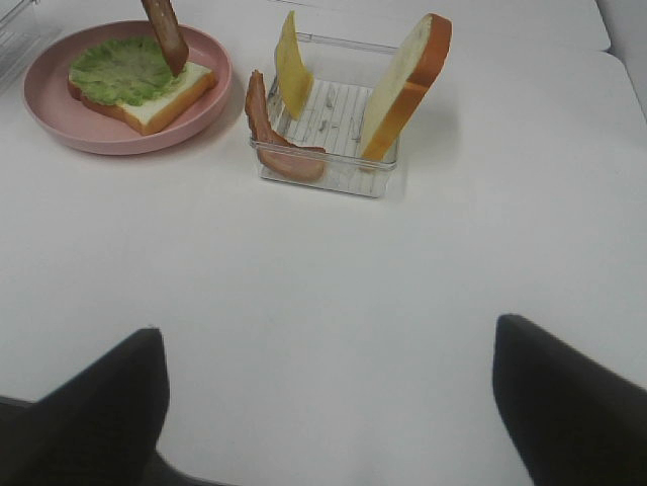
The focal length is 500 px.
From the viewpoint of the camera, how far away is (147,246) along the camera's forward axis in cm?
42.6

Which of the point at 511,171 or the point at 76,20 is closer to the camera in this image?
the point at 511,171

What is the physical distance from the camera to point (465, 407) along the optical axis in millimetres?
356

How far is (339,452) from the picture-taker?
33.3 centimetres

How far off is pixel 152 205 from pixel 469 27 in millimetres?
479

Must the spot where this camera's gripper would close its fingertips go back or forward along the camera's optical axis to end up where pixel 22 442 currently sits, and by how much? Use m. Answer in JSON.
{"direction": "back", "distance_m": 0.048}

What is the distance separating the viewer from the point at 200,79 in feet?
1.75

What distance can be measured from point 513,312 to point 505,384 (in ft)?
1.03

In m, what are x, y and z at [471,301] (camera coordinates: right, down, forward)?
(0.120, 0.062, 0.411)

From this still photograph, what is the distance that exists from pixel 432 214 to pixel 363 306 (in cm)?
12.1

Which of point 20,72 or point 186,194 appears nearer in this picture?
point 186,194

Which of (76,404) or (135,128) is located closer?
(76,404)

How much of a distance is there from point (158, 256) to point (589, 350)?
0.35 metres

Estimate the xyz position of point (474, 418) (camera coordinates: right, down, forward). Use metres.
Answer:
(0.104, 0.134, 0.352)

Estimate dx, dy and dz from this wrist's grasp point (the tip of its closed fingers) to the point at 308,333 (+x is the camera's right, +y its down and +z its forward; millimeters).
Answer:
(-11, 51, 264)

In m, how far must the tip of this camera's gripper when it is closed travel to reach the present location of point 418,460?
0.25

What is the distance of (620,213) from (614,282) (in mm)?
87

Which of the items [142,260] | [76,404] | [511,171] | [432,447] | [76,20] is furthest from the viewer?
[76,20]

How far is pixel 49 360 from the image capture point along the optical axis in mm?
361

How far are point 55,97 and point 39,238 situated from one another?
0.18 metres

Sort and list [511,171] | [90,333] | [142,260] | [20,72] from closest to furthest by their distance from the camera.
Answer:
[90,333] < [142,260] < [511,171] < [20,72]

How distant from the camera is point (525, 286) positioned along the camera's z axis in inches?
16.66

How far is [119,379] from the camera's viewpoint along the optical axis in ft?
0.31

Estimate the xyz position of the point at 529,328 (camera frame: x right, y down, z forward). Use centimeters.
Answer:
(4.4, 2.2, 10.8)

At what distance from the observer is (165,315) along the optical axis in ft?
1.27

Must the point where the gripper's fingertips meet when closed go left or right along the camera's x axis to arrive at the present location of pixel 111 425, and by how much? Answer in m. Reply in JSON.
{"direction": "left", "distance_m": 0.038}

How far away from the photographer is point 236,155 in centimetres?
50.0
